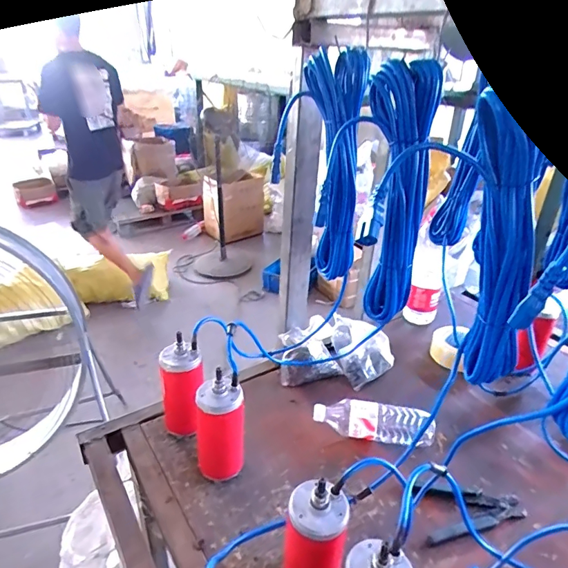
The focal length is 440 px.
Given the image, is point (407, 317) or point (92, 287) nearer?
point (407, 317)

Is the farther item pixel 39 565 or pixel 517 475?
pixel 39 565

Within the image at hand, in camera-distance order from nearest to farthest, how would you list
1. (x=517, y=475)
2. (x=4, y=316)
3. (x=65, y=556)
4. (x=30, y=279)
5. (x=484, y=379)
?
(x=484, y=379), (x=517, y=475), (x=65, y=556), (x=4, y=316), (x=30, y=279)

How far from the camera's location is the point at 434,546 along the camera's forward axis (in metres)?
0.667

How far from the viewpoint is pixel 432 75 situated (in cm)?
51.3

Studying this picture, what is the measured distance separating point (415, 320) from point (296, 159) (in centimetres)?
60.8

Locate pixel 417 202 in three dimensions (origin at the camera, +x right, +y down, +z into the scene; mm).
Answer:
(172, -105, 562)

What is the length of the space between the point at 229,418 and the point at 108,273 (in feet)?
6.997

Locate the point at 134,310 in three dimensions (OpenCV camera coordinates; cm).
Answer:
(-86.0, 15.3, 249.9)

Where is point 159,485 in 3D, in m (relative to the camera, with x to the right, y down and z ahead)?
(-0.213, 0.344, 0.742)

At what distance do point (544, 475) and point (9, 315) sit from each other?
1374 mm

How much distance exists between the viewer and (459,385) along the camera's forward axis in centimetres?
92.7

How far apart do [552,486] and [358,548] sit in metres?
0.470

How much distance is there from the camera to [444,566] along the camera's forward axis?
646mm

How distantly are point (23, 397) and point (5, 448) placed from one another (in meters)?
0.189

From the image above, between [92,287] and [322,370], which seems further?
[92,287]

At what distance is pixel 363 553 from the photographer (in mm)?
487

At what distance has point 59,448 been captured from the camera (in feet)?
5.212

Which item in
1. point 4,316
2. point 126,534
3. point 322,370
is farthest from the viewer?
point 4,316

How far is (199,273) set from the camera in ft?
9.364

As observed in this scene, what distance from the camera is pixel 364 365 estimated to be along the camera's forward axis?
0.987m

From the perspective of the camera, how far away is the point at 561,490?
74.8 centimetres

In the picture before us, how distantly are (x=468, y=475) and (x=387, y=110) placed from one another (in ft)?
2.130
